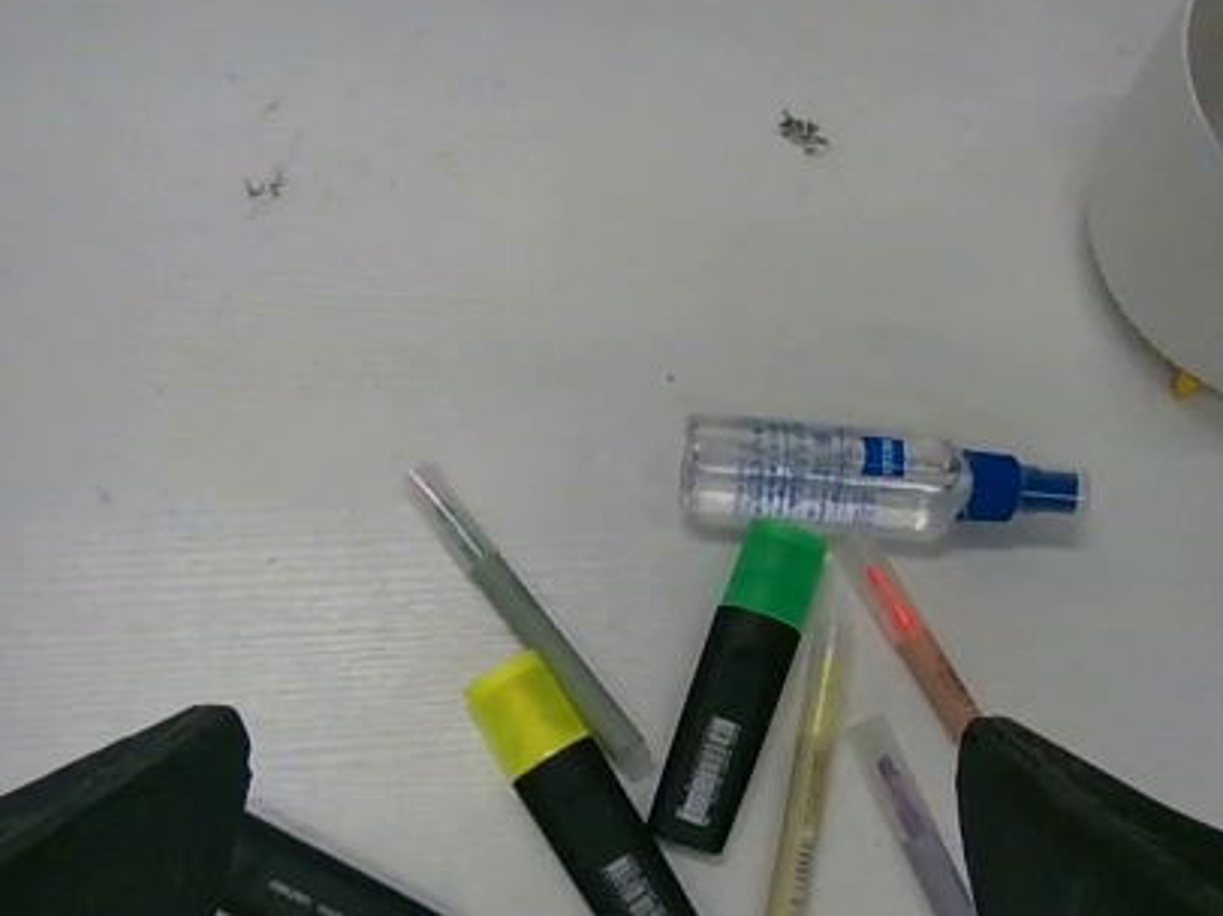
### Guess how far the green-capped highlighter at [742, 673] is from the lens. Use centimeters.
Approx. 35.5 cm.

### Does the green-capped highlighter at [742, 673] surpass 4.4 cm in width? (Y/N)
N.

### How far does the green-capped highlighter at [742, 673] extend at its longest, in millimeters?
Approx. 104 mm.

